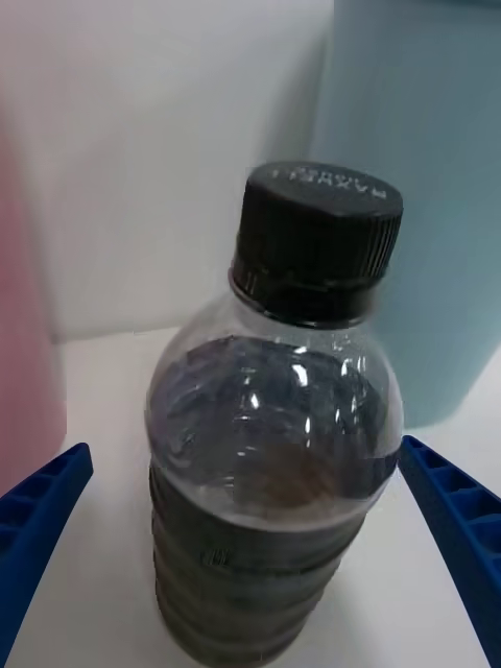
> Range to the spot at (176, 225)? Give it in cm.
28.4
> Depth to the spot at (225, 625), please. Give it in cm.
13.2
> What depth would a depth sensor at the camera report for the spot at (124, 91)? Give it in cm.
22.3
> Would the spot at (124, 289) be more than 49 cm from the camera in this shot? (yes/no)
no
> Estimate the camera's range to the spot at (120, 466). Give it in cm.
23.3
